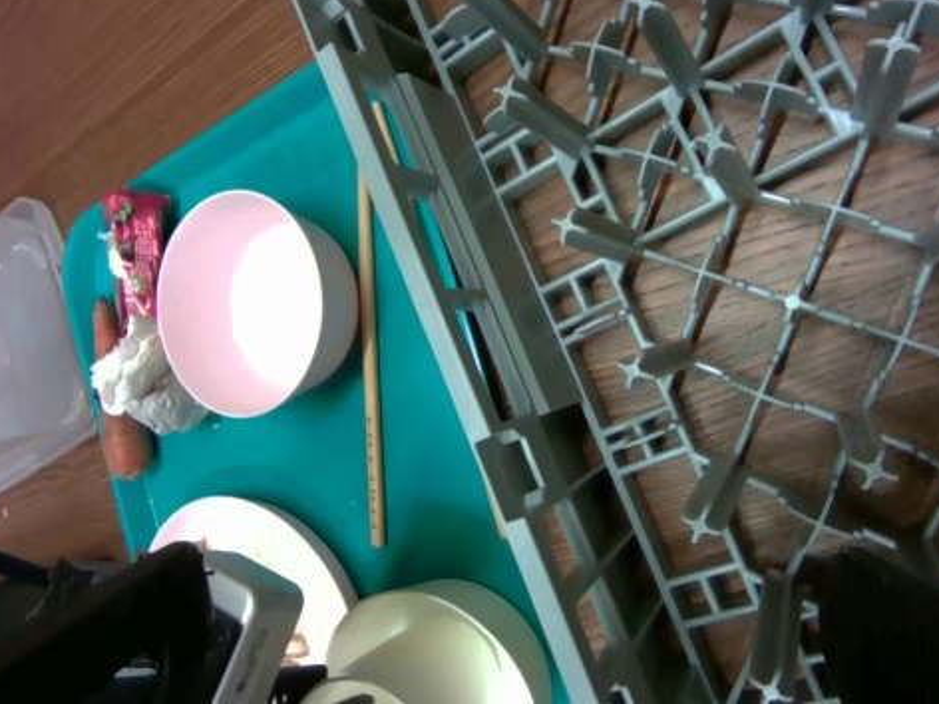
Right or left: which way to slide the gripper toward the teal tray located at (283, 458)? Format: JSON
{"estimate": "left"}
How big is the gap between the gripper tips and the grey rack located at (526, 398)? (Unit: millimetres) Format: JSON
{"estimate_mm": 156}
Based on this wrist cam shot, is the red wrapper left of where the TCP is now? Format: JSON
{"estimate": true}
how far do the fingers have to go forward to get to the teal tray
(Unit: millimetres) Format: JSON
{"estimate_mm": 254}
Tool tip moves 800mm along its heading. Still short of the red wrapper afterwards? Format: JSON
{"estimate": false}
